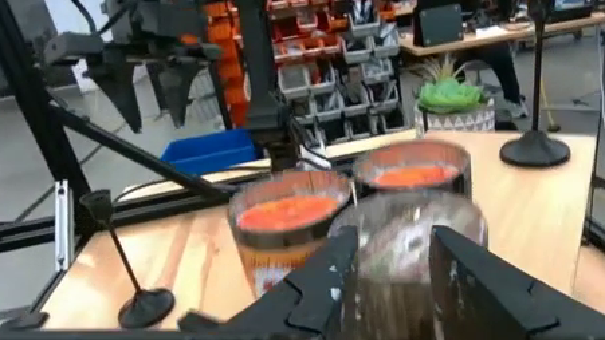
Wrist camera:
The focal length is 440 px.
The range from the camera to the point at (427, 52) is 2.22 m.
The point at (7, 315) is at a depth of 2.17 m.
The distance from the camera to the point at (156, 150) exceeds that to the point at (392, 256) by 3.47 m.
The camera sees the point at (437, 154) at a depth of 0.29 m.
The camera sees the point at (181, 149) at a depth of 2.68 m.
The image puts the point at (482, 332) at a depth of 0.07 m.
The straight-line distance between the point at (392, 256) and the point at (482, 332) is 0.13 m.
